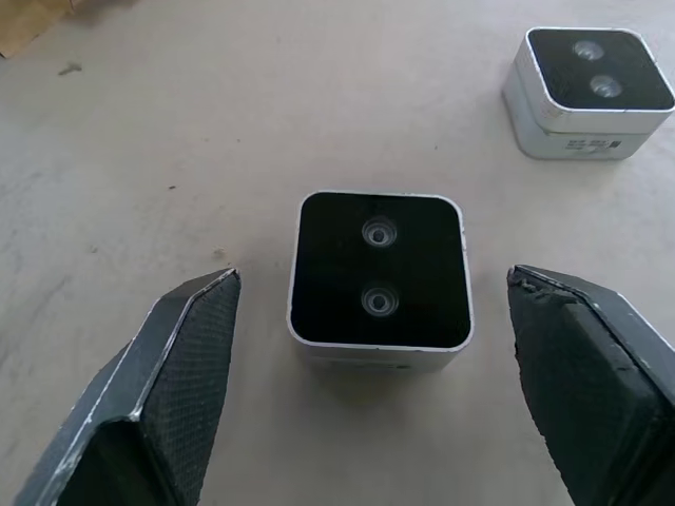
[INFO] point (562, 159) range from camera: 14.2 cm
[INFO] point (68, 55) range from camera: 15.9 cm
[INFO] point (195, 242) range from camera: 12.3 cm
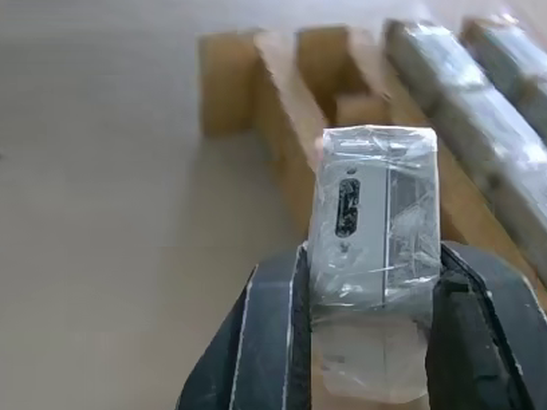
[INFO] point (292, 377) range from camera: 6.3 cm
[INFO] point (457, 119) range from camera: 19.4 cm
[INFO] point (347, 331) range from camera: 9.1 cm
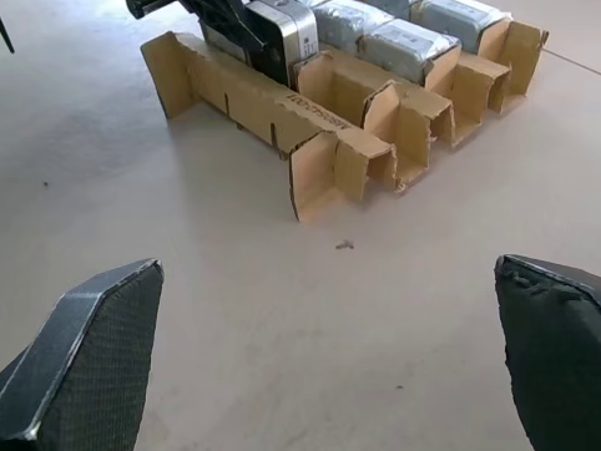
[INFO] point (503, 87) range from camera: 27.4 cm
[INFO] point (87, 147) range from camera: 31.3 cm
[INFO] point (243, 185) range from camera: 27.6 cm
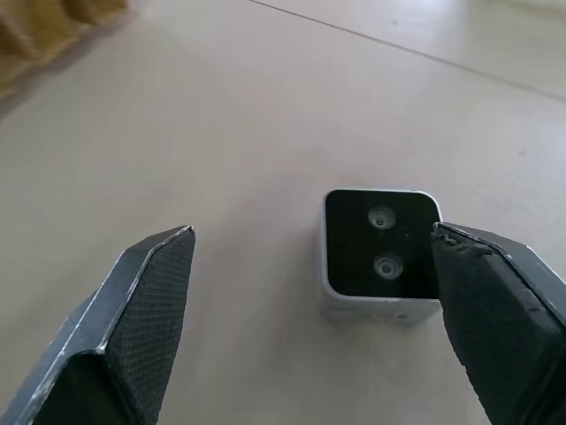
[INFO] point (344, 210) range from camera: 12.5 cm
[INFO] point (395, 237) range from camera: 11.8 cm
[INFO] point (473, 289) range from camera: 7.6 cm
